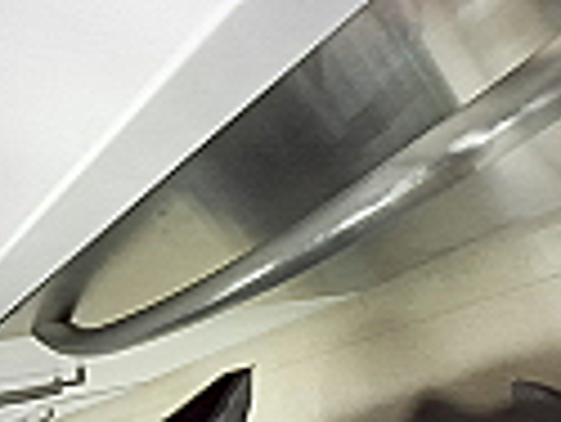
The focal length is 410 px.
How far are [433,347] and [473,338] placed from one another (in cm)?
9.4

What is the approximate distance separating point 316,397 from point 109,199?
1011mm

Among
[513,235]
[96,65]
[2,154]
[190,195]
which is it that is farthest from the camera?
[513,235]

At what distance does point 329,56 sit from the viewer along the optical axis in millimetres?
161

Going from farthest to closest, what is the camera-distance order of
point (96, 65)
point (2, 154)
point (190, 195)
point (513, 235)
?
point (513, 235) > point (190, 195) > point (2, 154) > point (96, 65)

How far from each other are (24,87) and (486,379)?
0.910m

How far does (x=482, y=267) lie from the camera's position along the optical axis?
0.822 m

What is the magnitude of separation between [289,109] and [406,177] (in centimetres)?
6.1

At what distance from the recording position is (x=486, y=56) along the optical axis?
17.5 centimetres

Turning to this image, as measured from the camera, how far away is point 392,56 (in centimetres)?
16.8

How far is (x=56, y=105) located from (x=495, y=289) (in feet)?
2.788

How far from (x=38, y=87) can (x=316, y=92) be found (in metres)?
0.113

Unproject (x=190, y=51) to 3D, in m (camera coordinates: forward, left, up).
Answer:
(0.147, 0.031, 0.057)

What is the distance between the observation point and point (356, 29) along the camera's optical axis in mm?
154

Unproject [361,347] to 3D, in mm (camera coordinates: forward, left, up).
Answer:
(997, -202, -342)

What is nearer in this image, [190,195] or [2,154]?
[2,154]

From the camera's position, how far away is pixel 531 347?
0.749 metres

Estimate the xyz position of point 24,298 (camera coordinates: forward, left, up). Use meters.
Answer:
(0.318, 0.188, -0.065)

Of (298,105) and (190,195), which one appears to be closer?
(298,105)

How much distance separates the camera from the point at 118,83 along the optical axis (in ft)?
0.530

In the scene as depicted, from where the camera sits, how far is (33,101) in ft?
0.582

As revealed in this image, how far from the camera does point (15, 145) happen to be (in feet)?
0.641
